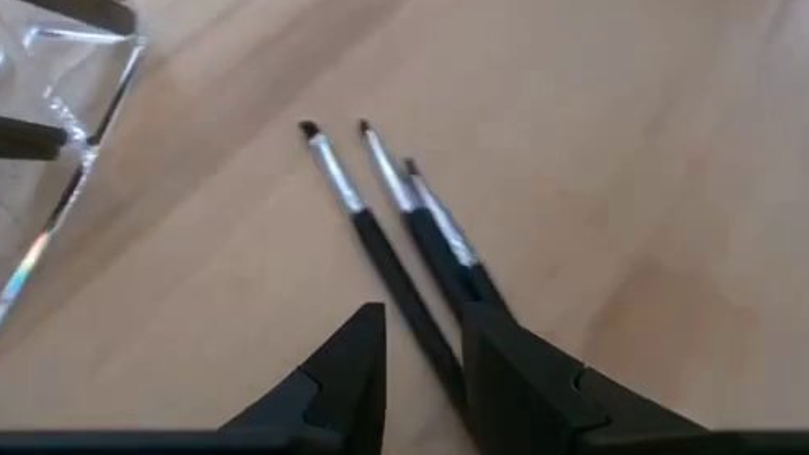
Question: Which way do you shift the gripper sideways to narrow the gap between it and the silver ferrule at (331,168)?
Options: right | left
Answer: left

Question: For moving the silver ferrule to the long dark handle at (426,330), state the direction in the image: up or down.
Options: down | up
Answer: down

